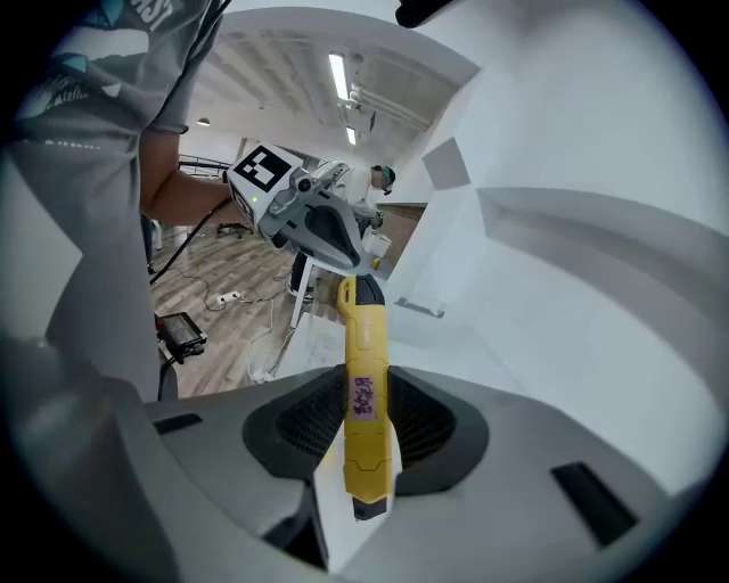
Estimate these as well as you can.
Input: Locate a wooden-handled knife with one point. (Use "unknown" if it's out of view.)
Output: unknown
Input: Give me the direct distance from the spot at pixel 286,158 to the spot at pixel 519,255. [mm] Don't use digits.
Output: Seven hundred four millimetres.
